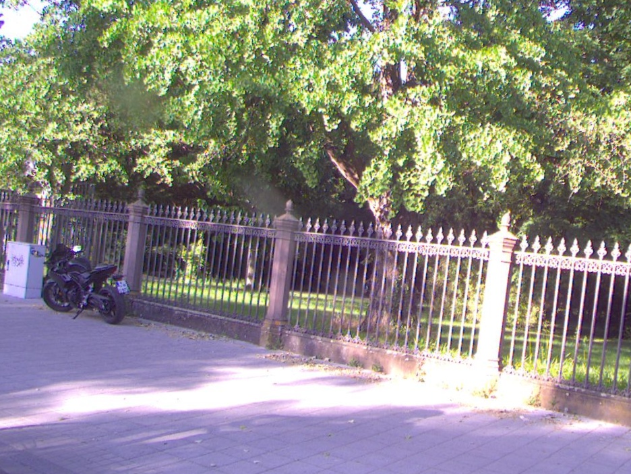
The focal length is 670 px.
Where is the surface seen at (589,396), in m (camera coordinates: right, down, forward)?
(3.16, 1.76, 7.21)

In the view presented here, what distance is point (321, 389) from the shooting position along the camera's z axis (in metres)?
7.83

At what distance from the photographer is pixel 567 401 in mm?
7368

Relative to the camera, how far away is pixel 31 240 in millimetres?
15348

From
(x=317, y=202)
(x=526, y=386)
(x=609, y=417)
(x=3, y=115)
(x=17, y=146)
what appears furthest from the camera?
(x=317, y=202)

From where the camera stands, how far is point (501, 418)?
6856 millimetres

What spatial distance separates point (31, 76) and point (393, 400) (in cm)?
1440

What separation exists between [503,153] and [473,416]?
3.65 meters

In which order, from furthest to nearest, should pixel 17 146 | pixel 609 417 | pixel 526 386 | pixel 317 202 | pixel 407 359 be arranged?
1. pixel 317 202
2. pixel 17 146
3. pixel 407 359
4. pixel 526 386
5. pixel 609 417

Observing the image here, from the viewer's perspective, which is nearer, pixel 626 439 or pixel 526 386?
pixel 626 439

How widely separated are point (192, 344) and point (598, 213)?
1680 cm

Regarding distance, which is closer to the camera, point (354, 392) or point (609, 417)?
point (609, 417)

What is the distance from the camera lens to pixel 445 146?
8896 mm

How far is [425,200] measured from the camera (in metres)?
9.72

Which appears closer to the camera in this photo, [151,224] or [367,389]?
[367,389]

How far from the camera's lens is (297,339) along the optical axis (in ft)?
33.2

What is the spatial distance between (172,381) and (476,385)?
143 inches

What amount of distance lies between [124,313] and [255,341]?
2.27 m

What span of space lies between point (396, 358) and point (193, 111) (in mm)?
4700

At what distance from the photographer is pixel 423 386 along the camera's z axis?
8.35 meters

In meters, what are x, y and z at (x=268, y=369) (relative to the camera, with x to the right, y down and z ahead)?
(-0.59, 1.68, 8.84)

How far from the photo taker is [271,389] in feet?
25.2

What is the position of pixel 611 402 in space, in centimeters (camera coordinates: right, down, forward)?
(335, 179, 703)
